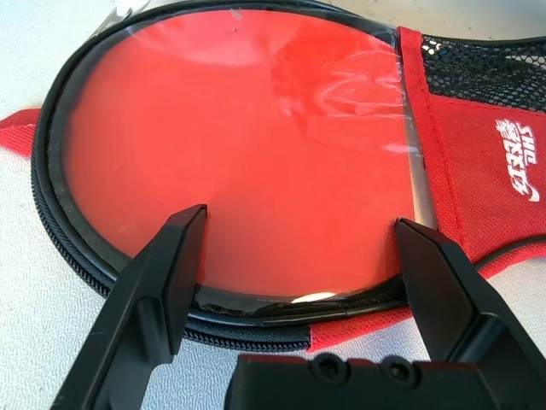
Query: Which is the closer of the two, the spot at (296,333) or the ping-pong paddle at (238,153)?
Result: spot at (296,333)
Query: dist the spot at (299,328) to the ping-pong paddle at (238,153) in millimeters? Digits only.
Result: 71
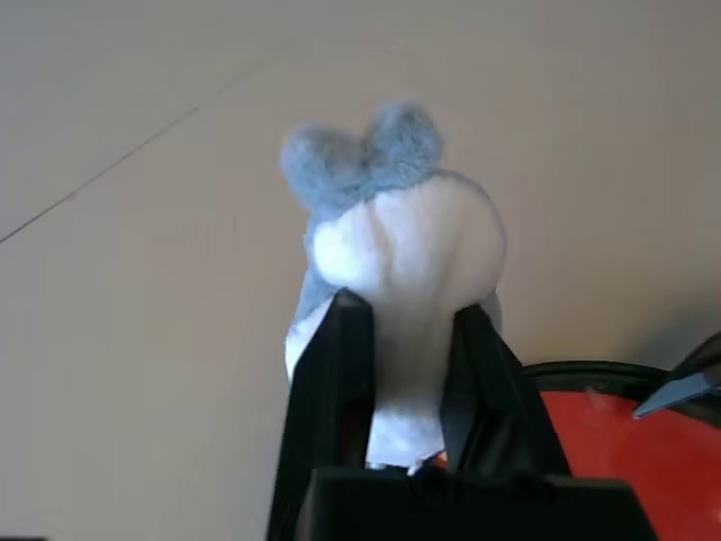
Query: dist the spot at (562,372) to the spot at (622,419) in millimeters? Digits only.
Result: 30
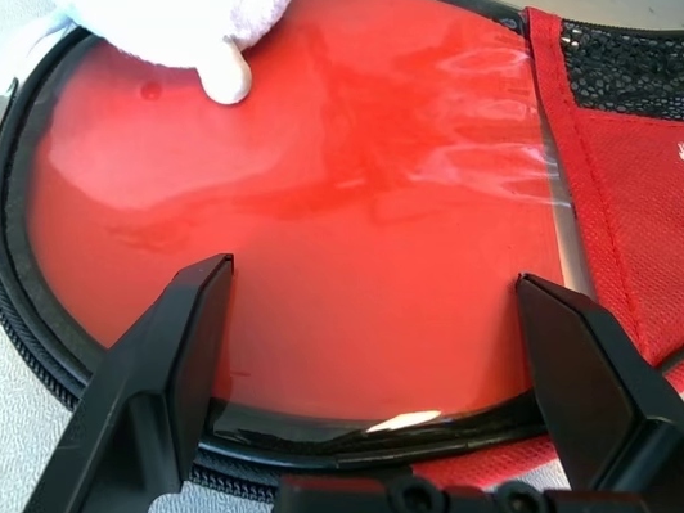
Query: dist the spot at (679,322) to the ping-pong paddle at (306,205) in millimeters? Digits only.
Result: 101
